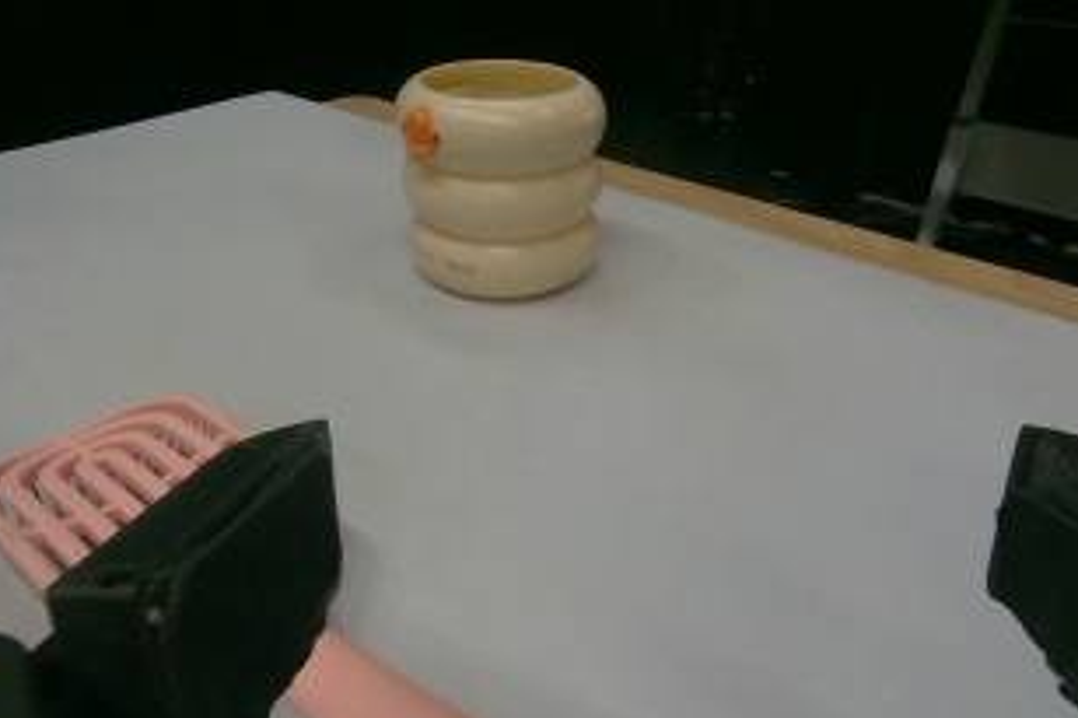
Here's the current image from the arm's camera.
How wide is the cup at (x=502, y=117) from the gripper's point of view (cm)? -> 9.4 cm
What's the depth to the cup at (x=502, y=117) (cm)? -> 33.6 cm
